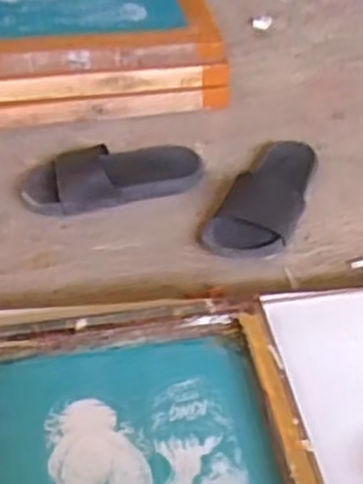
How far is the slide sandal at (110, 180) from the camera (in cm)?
111.6
